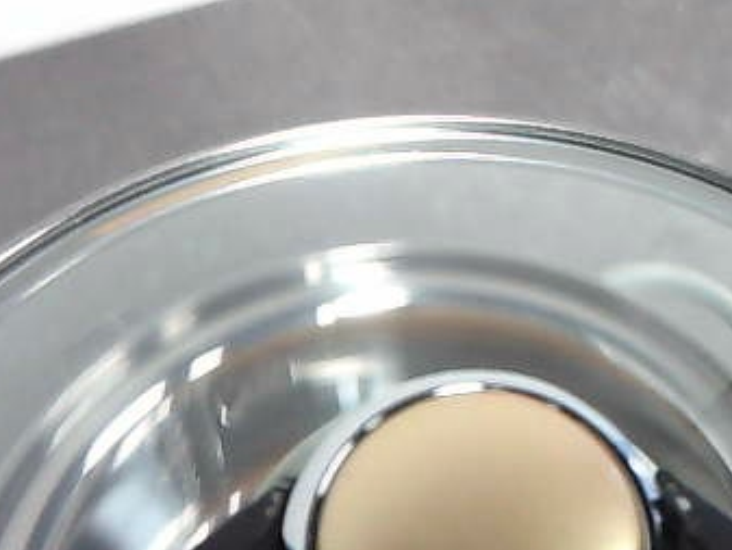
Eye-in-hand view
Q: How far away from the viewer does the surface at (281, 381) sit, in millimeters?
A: 186 mm.
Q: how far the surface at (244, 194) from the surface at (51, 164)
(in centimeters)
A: 41.5 cm.
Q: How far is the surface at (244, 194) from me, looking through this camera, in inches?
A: 7.6 in.
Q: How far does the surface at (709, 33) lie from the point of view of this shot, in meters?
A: 0.634 m.
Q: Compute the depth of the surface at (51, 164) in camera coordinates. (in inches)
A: 22.7 in.
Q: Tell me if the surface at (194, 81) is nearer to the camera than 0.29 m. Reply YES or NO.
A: NO.
